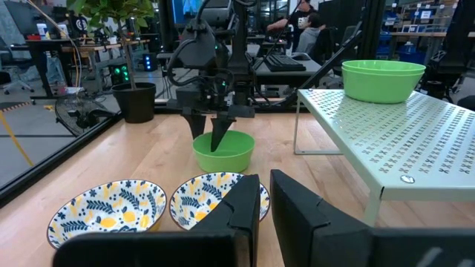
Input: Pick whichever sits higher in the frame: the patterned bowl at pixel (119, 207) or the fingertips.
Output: the fingertips
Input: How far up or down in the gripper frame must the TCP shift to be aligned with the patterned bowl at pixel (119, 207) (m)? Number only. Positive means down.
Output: 0.144
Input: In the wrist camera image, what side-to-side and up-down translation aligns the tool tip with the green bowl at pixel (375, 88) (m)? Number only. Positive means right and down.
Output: 0.191, -0.001
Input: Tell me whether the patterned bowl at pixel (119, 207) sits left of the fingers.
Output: yes
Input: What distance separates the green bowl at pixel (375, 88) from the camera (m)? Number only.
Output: 0.355
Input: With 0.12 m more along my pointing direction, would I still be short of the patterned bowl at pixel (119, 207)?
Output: yes
